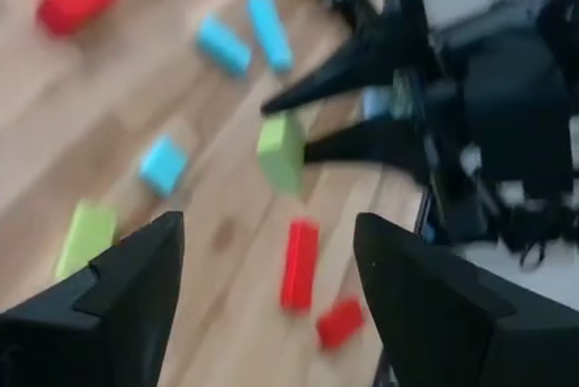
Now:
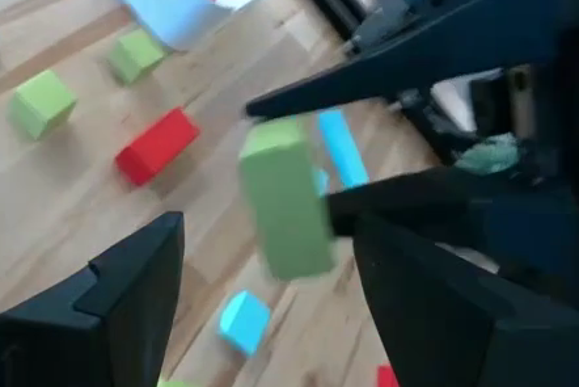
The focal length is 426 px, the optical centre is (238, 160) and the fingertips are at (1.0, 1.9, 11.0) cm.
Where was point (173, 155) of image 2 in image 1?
[95, 12]
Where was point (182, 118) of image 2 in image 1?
out of view
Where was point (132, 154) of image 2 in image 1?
[52, 6]
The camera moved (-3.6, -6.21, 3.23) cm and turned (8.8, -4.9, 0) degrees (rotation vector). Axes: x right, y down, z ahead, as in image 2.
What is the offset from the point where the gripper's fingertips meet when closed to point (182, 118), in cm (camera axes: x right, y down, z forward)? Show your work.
Match in image 1: out of view, so can't triangulate
Depth ~ 33.3 cm
Right of the camera = (x - centre x) * depth / focal length = (182 - 238) * 33.3 / 426 = -4.4 cm
Down from the camera = (y - centre y) * depth / focal length = (118 - 160) * 33.3 / 426 = -3.3 cm
From the fingertips = (right, down, depth) - fingertips = (-4.4, -3.3, 33.3) - (1.0, 1.9, 11.0) = (-5.4, -5.2, 22.3) cm
Between the fingers? no
